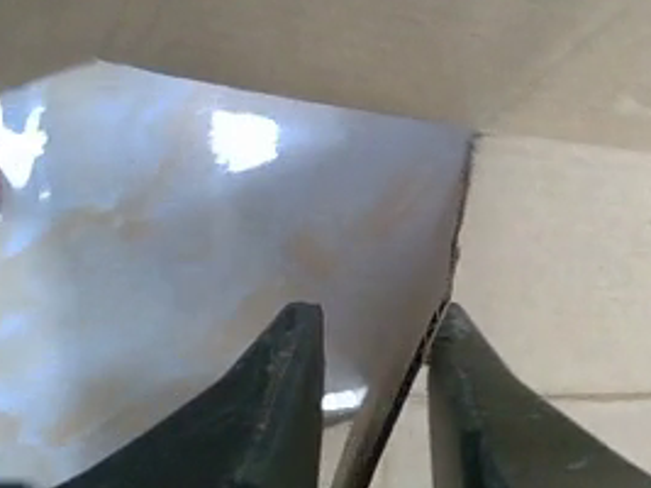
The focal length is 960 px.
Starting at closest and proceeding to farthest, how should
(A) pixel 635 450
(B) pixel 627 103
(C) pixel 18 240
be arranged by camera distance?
(C) pixel 18 240 < (B) pixel 627 103 < (A) pixel 635 450

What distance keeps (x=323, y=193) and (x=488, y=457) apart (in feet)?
0.32

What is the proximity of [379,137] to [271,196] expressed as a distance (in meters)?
0.03

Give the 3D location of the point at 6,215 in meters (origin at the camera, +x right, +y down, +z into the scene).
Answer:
(-0.051, -0.005, 0.153)

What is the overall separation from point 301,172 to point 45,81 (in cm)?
4.8

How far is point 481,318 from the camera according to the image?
19.6cm

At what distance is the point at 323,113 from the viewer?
177mm

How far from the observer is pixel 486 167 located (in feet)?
0.61

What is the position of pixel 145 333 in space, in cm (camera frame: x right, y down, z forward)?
(-3.1, 1.5, 16.6)

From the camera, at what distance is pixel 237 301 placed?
0.17 metres

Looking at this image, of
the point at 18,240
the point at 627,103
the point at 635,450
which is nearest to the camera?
the point at 18,240

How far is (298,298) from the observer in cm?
17.8

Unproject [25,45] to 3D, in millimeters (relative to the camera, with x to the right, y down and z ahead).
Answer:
(-45, -30, 142)

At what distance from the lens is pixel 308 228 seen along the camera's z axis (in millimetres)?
178

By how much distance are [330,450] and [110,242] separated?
0.196 ft

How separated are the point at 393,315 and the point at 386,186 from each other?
0.03 metres

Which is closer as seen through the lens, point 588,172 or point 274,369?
point 274,369

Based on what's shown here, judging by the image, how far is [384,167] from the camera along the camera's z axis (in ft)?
0.60

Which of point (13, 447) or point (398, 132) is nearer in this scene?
point (13, 447)

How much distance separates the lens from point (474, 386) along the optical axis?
0.10m

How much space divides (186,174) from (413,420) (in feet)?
0.23

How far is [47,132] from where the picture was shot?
0.15 m
